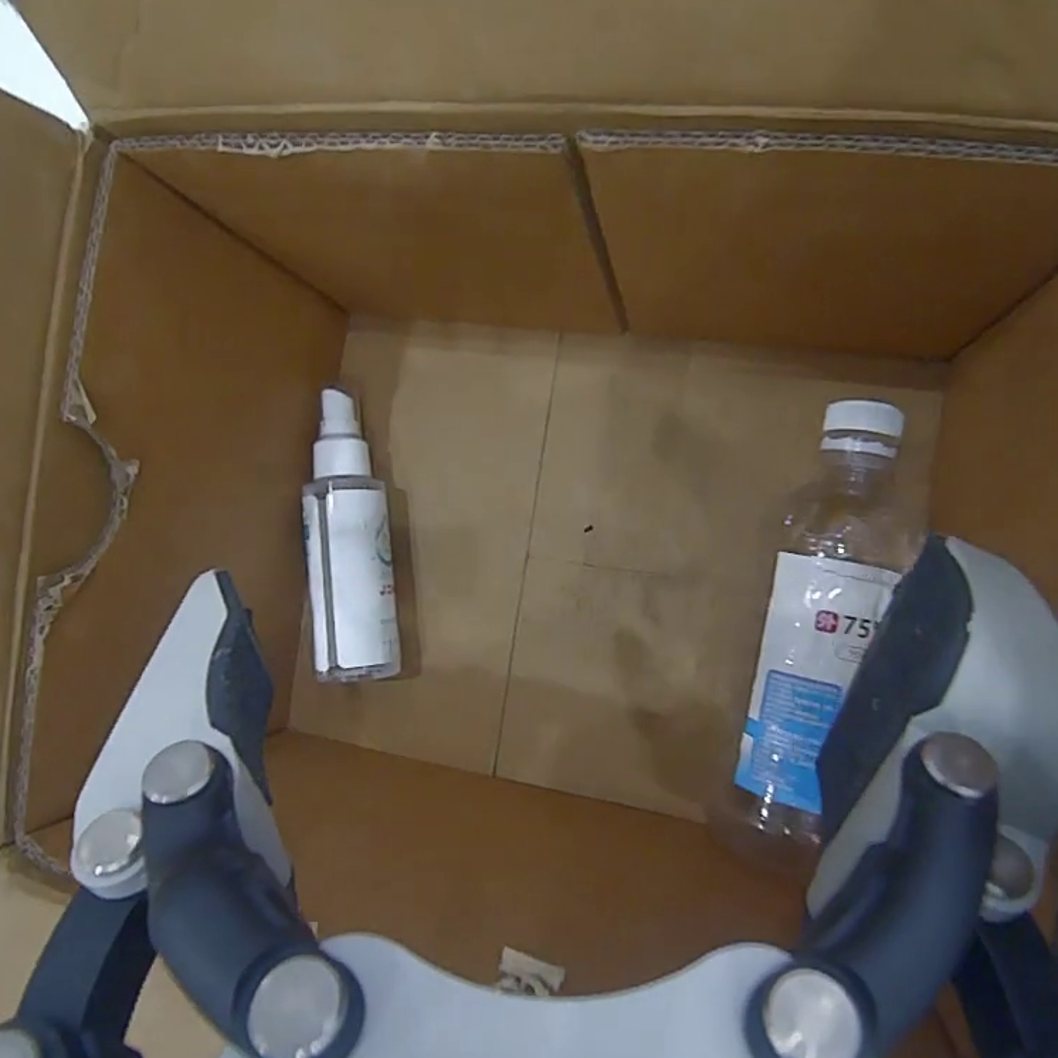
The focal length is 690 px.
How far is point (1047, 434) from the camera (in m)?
0.195
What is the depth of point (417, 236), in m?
0.248
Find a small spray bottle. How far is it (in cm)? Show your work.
Pixel: (352, 565)
Opposite edges: (339, 385), (358, 681)
Size in pixels = √((358 − 339)² + (681 − 385)²) = 297 px
Physical size ≈ 13.9 cm
Depth = focal length × physical size / size in pixels = 690 × 13.9 / 297 = 32.3 cm
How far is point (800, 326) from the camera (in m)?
0.279
